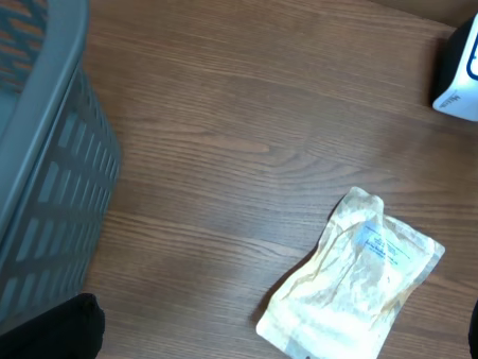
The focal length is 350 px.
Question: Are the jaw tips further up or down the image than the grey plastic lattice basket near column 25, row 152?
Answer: down

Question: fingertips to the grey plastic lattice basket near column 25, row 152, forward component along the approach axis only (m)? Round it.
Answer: 0.08

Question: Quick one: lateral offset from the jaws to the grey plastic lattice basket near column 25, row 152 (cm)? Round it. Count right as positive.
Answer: -11

